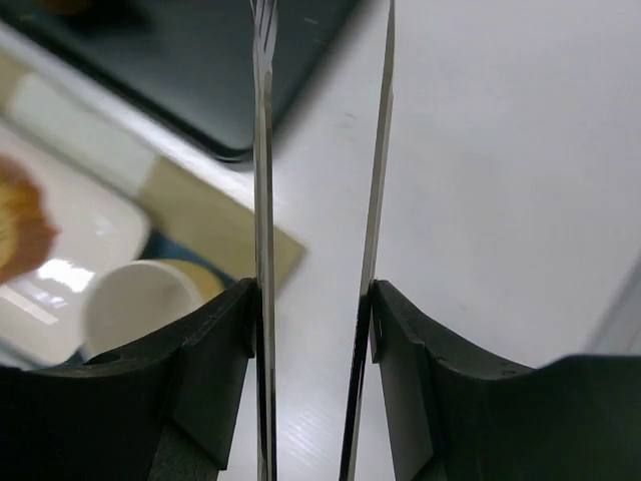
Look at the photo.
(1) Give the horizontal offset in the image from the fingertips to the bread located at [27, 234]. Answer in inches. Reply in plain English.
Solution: The side-to-side move that centers the gripper on the bread located at [27, 234] is 9.8 in to the left.
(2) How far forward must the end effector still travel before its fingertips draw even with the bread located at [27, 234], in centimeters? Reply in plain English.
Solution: The approach depth from the fingertips to the bread located at [27, 234] is about 12.8 cm.
